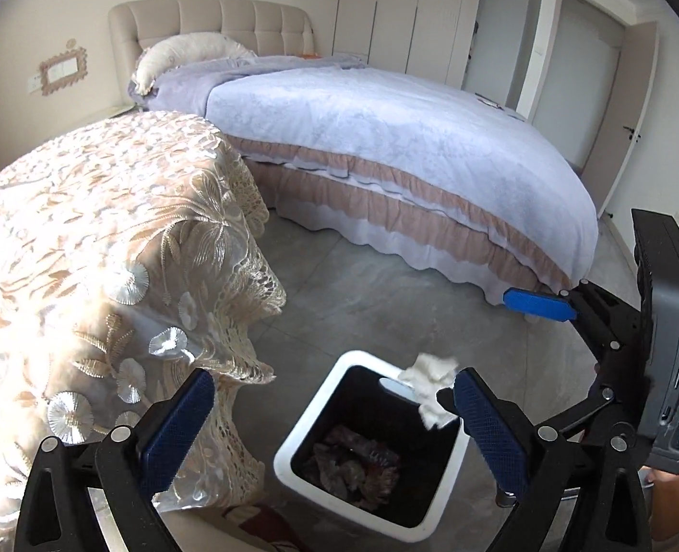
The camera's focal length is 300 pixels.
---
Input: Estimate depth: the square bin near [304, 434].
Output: Roughly 308 mm
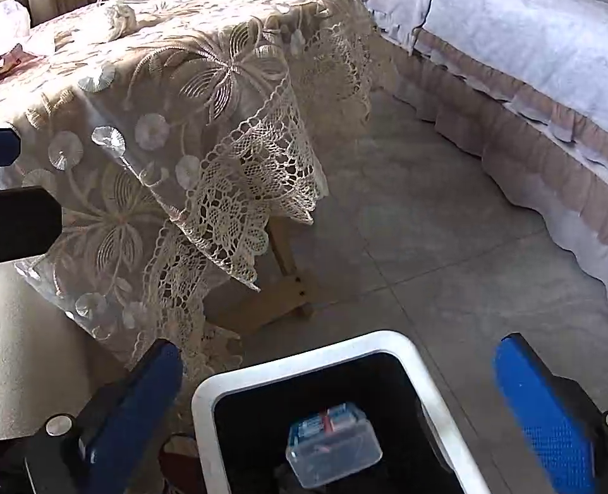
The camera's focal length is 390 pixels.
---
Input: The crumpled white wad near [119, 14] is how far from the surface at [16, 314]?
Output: Roughly 271 mm
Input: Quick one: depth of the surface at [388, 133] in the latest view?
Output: Roughly 1168 mm
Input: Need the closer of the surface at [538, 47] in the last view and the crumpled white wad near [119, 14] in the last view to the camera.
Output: The crumpled white wad near [119, 14] in the last view
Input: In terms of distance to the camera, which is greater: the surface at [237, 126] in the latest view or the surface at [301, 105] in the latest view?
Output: The surface at [301, 105] in the latest view
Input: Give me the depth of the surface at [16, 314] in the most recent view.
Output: Roughly 242 mm
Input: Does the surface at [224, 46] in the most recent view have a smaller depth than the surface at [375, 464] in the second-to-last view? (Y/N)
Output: Y
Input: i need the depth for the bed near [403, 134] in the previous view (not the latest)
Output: Roughly 710 mm
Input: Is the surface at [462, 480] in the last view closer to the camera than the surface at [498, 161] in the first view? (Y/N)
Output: Y
